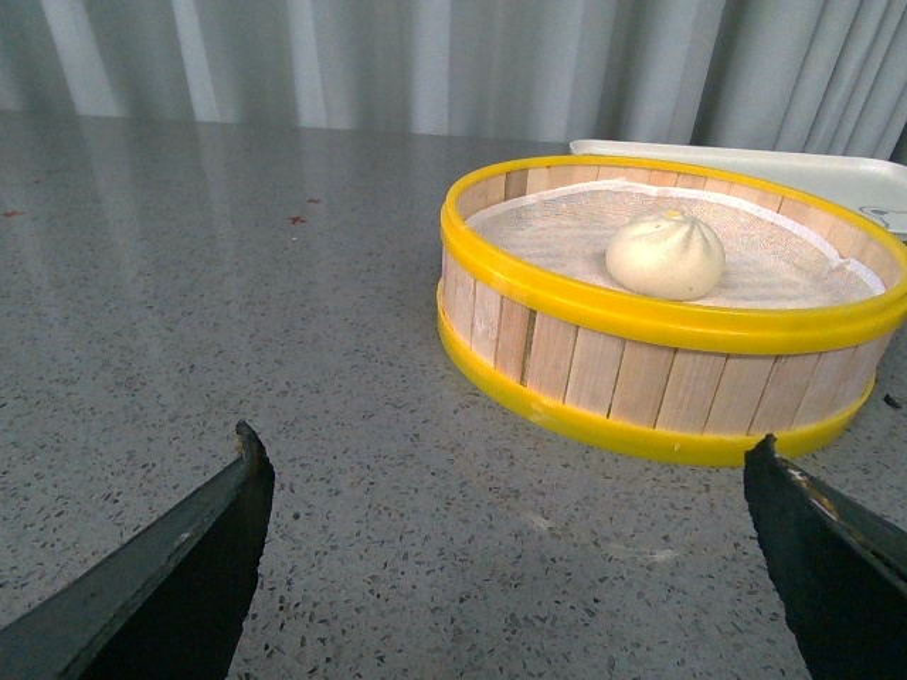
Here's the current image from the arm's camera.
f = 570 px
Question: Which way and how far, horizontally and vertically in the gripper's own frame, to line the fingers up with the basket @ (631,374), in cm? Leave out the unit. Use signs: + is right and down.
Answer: [+5.6, +4.2]

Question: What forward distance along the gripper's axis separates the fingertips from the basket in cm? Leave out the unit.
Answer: 9.6

